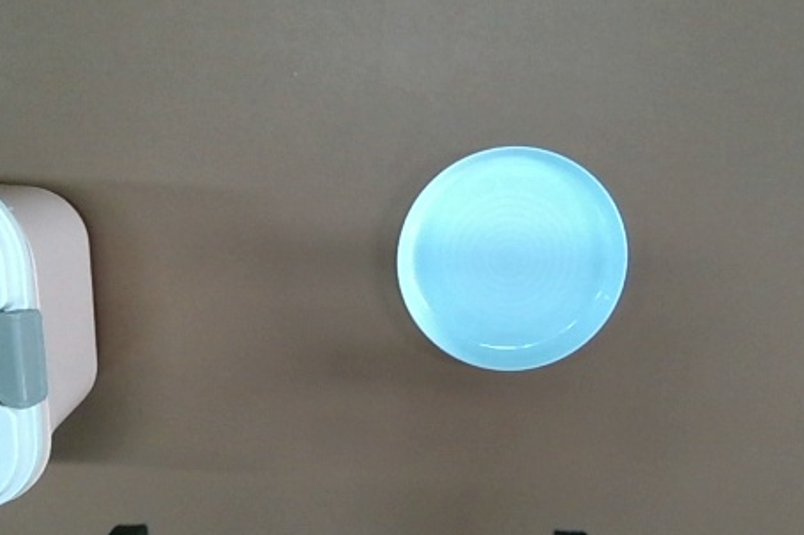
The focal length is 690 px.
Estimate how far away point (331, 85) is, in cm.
54.1
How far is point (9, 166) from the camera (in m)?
0.565
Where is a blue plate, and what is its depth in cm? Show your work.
Pixel: (513, 255)
Endpoints: (398, 258), (626, 258)
Size in pixels = 626 - 398 = 228 px
True size ≈ 18.4 cm
Distance from the camera = focal length · true size / size in pixels = 690 · 18.4 / 228 = 55.7 cm
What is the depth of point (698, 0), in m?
0.517
